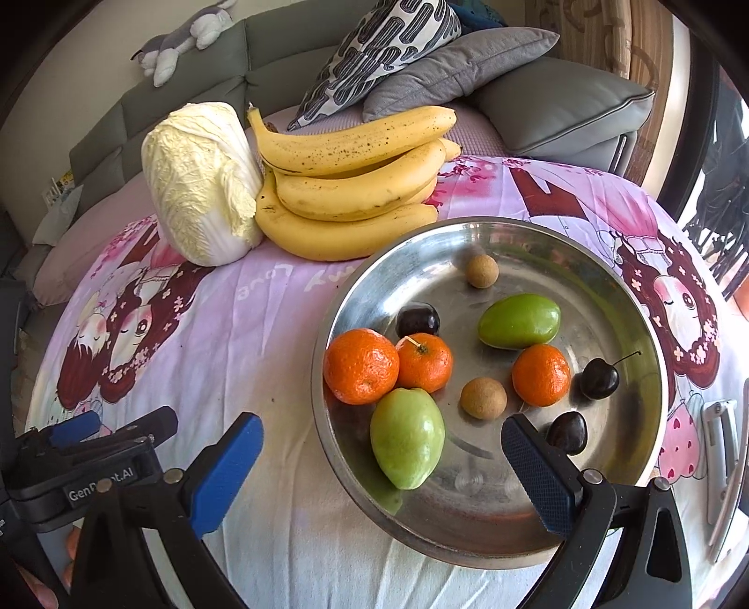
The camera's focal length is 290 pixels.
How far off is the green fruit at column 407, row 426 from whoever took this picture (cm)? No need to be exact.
About 14 cm.
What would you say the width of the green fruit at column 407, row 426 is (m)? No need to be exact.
About 0.04 m.
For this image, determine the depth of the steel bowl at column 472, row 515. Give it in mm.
About 132 mm.
